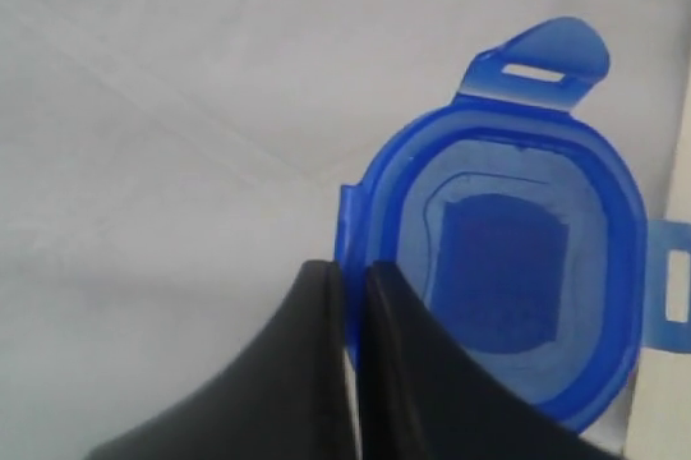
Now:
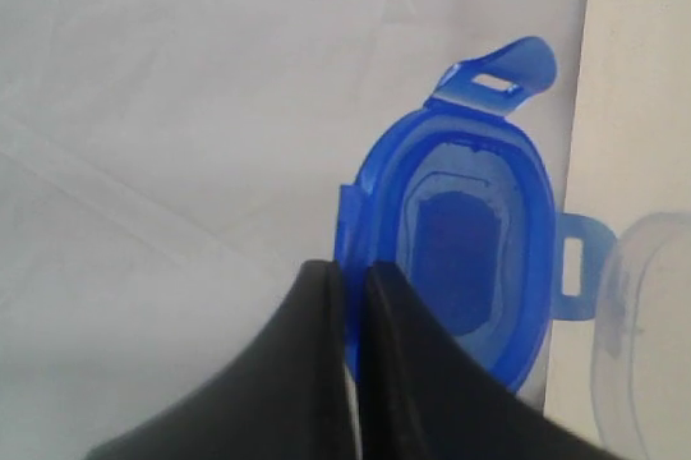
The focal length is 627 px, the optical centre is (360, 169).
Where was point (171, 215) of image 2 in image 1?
[264, 153]
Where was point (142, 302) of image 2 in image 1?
[233, 236]
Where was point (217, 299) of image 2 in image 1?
[305, 239]
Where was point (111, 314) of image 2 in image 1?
[205, 246]
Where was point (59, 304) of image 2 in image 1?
[156, 233]
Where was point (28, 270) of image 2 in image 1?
[129, 199]
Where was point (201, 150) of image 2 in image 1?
[294, 90]
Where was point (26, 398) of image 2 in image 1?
[124, 319]
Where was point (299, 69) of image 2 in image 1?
[397, 10]
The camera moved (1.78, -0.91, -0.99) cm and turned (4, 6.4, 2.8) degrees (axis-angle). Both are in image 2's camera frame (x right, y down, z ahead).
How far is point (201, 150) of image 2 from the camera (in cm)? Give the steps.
Same point in image 1: (294, 90)
Lens distortion: small
Without the rotation = (294, 90) rotated by (-4, -6.4, -2.8) degrees = (220, 138)
Shift in x = 220 − 201 = 19 px
Pixels from centre = 220 − 360 = -140 px
Depth = (focal length × move right − pixels from centre × move ahead) / shift = (627 × 1.78 − (-140) × (-0.99)) / 19 = (1116.06 − 138.6) / 19 = 977.46 / 19 = 51.4 cm
